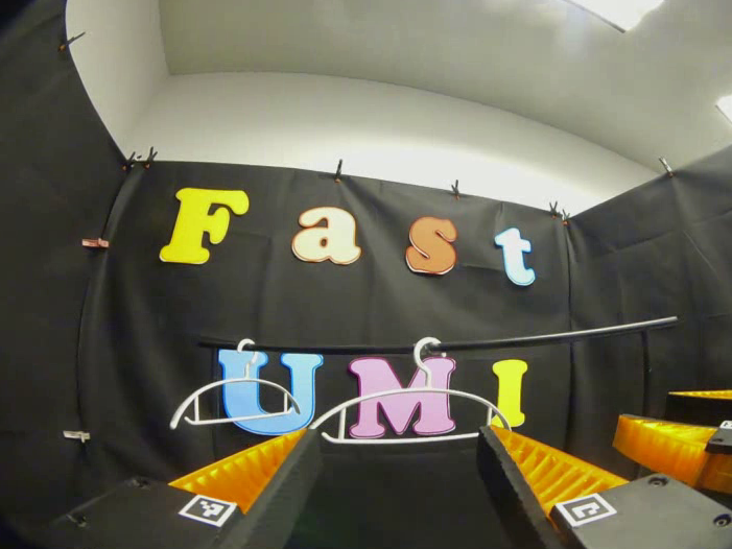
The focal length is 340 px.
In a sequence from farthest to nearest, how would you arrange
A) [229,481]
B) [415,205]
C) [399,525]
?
[415,205], [399,525], [229,481]

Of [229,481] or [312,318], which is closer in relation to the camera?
[229,481]

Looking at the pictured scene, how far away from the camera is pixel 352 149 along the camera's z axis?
6.112ft

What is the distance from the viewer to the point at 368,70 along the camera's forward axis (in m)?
2.117

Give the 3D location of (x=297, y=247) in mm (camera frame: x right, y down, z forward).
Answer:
(-236, -102, 1119)

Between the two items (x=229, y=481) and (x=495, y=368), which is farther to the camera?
(x=495, y=368)

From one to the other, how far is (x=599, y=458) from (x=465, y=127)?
2.288 metres

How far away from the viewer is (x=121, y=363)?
857mm

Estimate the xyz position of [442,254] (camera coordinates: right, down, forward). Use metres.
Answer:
(0.277, -0.085, 1.189)

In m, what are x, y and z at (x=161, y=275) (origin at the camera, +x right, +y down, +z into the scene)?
(-0.706, 0.001, 0.995)

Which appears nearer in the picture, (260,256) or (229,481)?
(229,481)

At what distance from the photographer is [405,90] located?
220.3 centimetres

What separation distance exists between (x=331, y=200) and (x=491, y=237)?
64.4 cm

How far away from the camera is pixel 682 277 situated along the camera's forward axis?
0.732 meters

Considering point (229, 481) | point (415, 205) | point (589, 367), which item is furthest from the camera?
point (415, 205)

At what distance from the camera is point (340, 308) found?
1.057m

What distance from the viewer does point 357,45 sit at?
74.34 inches

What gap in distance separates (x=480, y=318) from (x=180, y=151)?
6.557 ft

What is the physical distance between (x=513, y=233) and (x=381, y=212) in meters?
0.539

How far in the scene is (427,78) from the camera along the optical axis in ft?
6.901

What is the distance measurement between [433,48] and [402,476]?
2.721 meters

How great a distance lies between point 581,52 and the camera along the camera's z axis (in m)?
1.453

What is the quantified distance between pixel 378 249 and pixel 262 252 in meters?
0.402
